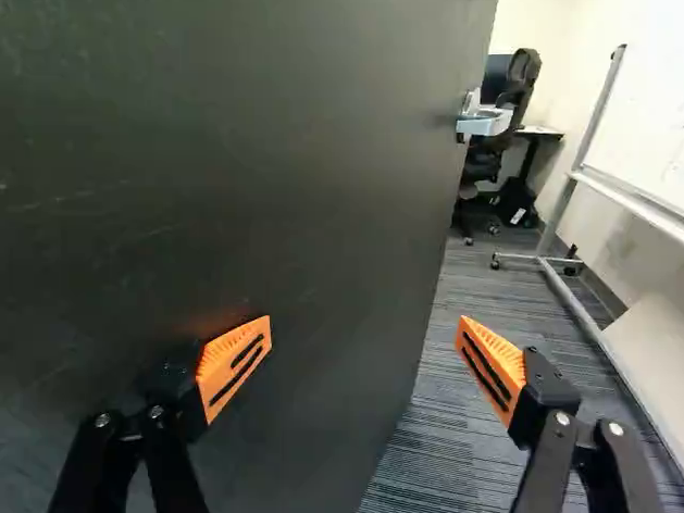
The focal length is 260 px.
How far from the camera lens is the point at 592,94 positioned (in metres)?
1.748

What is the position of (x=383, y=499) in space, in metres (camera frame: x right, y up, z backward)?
(0.127, -0.749, -0.751)

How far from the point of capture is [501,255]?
174.9cm

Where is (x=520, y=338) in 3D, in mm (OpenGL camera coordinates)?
(904, -415, -1248)

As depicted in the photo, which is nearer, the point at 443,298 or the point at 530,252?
the point at 443,298

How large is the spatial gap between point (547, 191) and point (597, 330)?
153.1 centimetres

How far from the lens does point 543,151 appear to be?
2.329 metres

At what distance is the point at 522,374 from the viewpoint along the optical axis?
4.48 inches

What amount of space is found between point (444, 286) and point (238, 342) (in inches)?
64.55

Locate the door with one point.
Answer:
(268,177)

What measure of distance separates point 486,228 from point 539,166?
0.802 meters

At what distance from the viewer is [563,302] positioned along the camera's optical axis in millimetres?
1454

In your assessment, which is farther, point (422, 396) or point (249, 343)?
point (422, 396)

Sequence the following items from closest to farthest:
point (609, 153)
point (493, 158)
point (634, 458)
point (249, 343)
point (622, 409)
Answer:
point (634, 458), point (249, 343), point (622, 409), point (609, 153), point (493, 158)

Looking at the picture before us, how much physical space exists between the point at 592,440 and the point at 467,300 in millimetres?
1569

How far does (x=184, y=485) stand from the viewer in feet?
0.258

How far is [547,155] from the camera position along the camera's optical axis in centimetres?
225.2

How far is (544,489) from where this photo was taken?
2.81 inches
